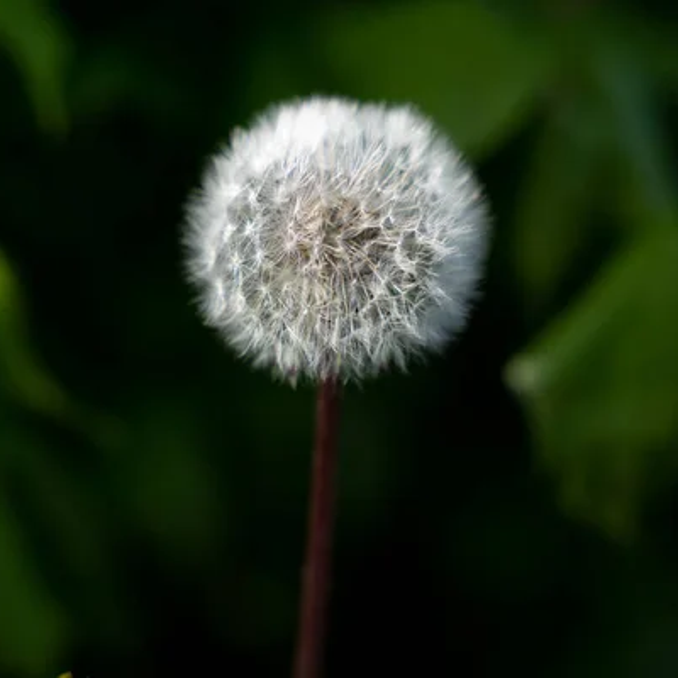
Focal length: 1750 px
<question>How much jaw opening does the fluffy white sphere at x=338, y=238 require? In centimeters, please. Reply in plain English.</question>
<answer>That'd be about 4.5 centimetres.</answer>
